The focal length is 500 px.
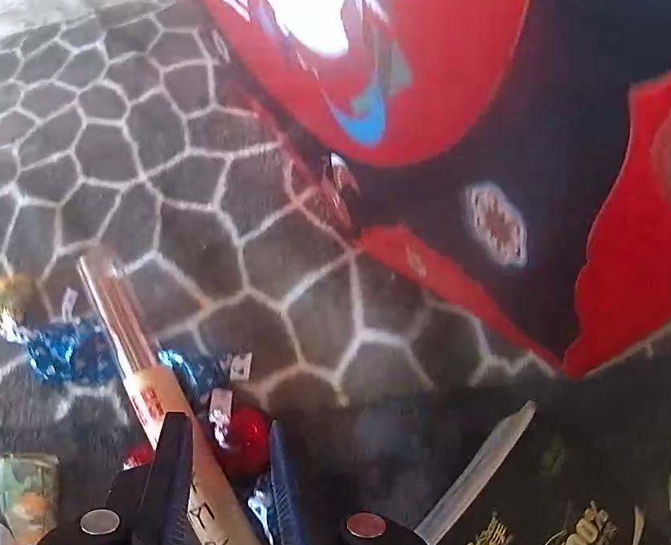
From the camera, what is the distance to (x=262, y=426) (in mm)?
142

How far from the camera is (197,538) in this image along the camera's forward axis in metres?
0.14

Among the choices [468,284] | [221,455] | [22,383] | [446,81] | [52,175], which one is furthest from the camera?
[52,175]

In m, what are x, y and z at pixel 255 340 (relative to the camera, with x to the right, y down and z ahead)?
(-0.026, 0.022, 0.163)

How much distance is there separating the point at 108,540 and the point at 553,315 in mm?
80

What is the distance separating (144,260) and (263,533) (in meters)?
0.10

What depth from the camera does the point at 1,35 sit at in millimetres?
244

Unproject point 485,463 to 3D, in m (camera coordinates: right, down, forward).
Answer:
(0.043, 0.051, 0.128)

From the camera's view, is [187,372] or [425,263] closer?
[425,263]

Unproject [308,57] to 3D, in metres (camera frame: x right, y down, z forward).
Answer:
(-0.005, -0.052, 0.114)

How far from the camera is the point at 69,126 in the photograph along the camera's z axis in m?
0.20

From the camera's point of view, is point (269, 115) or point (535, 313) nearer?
point (535, 313)

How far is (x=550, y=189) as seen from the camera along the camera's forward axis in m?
0.06

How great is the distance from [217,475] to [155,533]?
58 millimetres

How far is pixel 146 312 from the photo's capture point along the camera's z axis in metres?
0.17

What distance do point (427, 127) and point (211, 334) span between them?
108 millimetres

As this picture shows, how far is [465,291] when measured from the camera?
0.342 ft

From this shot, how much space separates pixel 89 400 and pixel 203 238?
2.82 inches

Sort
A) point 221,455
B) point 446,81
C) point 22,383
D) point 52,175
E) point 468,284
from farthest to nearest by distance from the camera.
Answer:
point 52,175 > point 22,383 > point 221,455 > point 468,284 > point 446,81

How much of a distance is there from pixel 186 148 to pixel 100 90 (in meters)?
0.07

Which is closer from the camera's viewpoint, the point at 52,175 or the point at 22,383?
the point at 22,383

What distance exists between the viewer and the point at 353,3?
0.08 meters

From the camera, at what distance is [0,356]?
158mm
